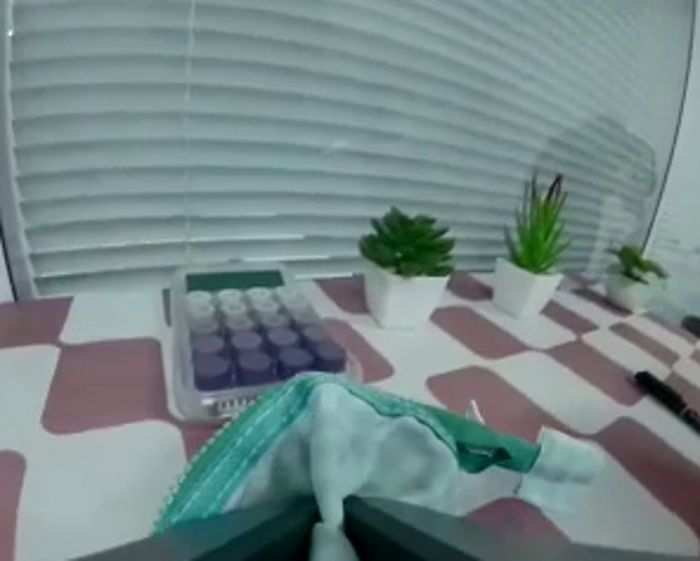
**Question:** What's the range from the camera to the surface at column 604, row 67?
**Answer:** About 463 mm.

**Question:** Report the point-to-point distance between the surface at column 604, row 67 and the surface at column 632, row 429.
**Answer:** About 547 mm.

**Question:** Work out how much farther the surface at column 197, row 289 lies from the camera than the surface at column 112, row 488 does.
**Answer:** About 119 mm.

